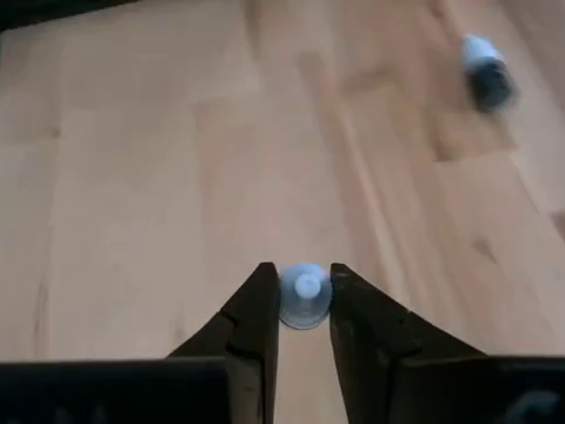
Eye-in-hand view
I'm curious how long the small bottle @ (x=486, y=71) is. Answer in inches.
About 1.8 in

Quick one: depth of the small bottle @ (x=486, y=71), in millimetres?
About 207 mm

